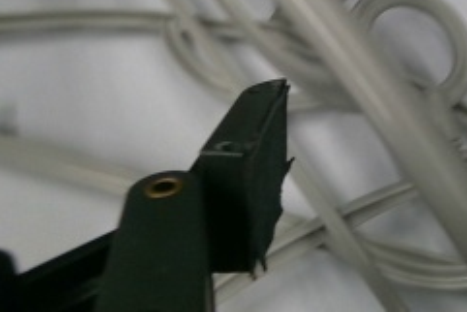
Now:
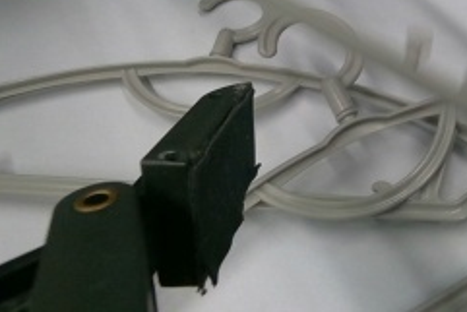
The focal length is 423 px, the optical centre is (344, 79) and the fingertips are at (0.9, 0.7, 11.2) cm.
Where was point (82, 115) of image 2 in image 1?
[101, 66]
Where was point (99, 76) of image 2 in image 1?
[123, 21]
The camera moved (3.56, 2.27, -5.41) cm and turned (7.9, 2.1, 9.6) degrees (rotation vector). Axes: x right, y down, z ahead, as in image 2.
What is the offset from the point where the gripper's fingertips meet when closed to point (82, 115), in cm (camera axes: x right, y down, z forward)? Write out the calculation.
In image 1: (101, 66)
Lens distortion: small
With the camera's turn undone = (101, 66) rotated by (-7.9, -2.1, -9.6) degrees = (83, 168)
Disparity in y = 168 - 115 = 53 px
Pixels from centre = 168 - 79 = 89 px
Depth = (focal length × move down - pixels from centre × move ahead) / disparity = (423 × 2.27 - 89 × (-5.41)) / 53 = (960.21 - (-481.49)) / 53 = 1441.7 / 53 = 27.2 cm
Right of the camera ≈ -17.0 cm
Down from the camera ≈ 2.3 cm
Offset = (right, down, depth) - fingertips = (-17.0, 2.3, 27.2) - (0.9, 0.7, 11.2) = (-17.9, 1.6, 16.0) cm
Between the fingers? no
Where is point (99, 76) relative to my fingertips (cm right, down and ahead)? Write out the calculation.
In image 1: (123, 21)
Lens distortion: small
With the camera's turn undone = (123, 21) rotated by (-7.9, -2.1, -9.6) degrees = (102, 118)
Disparity in y = 118 - 76 = 42 px
Pixels from centre = 118 - 79 = 39 px
Depth = (focal length × move down - pixels from centre × move ahead) / disparity = (423 × 2.27 - 39 × (-5.41)) / 42 = (960.21 - (-210.99)) / 42 = 1171.2 / 42 = 27.9 cm
Right of the camera = (x - centre x) × depth / focal length = (99 - 344) × 27.9 / 423 = -16.2 cm
Down from the camera = (y - centre y) × depth / focal length = (76 - 79) × 27.9 / 423 = -0.2 cm
Offset = (right, down, depth) - fingertips = (-16.2, -0.2, 27.9) - (0.9, 0.7, 11.2) = (-17.1, -0.9, 16.7) cm
Between the fingers? no
